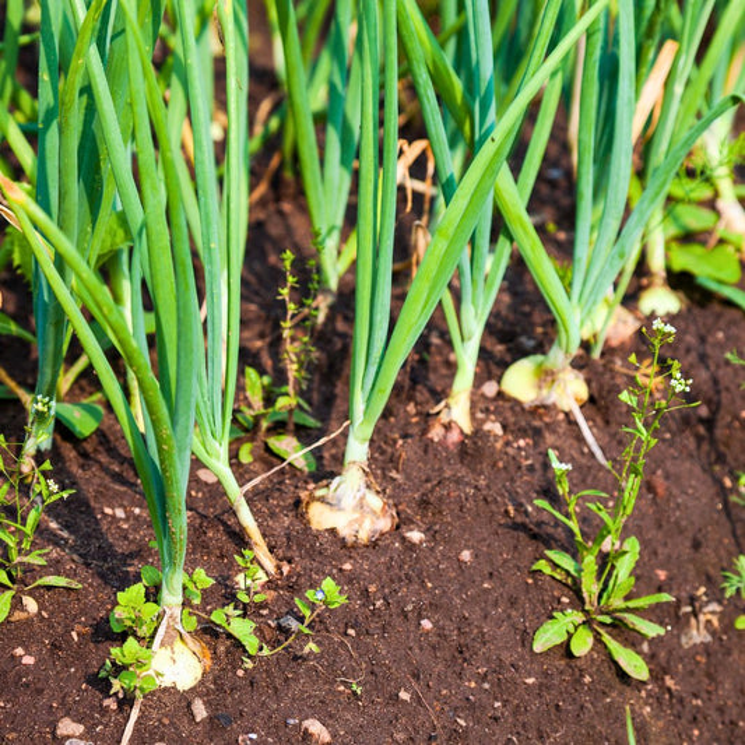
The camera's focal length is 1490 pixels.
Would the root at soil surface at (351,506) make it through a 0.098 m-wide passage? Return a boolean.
True
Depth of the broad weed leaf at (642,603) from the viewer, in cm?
81.0 cm
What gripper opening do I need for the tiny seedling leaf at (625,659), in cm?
1.1 cm
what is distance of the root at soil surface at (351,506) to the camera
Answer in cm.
80.8 cm
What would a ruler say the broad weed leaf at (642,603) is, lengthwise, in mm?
35 mm
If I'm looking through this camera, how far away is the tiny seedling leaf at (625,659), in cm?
80.2 cm
